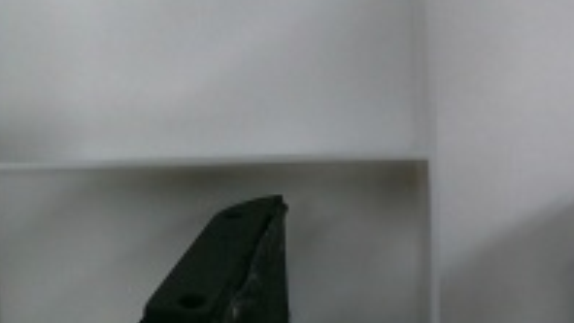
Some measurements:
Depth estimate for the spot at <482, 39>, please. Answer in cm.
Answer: 11.6 centimetres
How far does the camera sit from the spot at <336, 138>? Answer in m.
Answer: 0.120 metres
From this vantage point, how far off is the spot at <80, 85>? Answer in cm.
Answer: 12.6 centimetres
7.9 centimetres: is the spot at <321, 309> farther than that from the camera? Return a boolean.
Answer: true
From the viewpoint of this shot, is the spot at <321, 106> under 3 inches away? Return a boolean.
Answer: false
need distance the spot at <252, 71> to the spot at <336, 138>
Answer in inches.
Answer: 0.8 inches
